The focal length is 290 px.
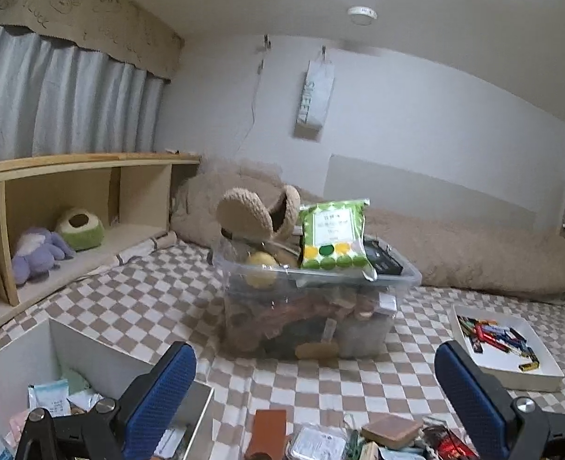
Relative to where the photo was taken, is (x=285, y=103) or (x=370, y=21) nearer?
(x=370, y=21)

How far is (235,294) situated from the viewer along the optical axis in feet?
1.59

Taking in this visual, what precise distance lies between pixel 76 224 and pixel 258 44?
3.624 feet

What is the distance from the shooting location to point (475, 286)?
0.90 metres

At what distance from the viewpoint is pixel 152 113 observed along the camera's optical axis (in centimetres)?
123.6

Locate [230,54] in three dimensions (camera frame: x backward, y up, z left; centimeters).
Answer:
(-121.5, 87.1, 27.7)

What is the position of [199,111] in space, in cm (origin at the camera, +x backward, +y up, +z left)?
(-129.3, 58.8, 41.6)

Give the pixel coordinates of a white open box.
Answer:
(82,357)

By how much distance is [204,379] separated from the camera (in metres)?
0.42

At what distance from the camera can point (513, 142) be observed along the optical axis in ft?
3.53

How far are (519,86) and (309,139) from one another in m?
1.12

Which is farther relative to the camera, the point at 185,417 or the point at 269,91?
the point at 269,91

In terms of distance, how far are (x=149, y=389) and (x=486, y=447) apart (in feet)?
0.36

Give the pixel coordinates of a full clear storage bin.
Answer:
(316, 310)

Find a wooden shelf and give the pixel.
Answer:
(59,203)

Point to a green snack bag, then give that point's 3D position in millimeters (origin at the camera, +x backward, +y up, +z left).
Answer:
(334, 240), at (-478, -18, -88)

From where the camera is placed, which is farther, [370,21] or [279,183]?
[279,183]

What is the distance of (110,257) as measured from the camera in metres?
0.72

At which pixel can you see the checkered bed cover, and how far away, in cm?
[316, 390], 43.1 cm

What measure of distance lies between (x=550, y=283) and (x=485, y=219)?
0.48 metres

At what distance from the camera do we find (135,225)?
3.444 ft

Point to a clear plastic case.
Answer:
[318,447]

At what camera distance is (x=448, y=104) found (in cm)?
110.7
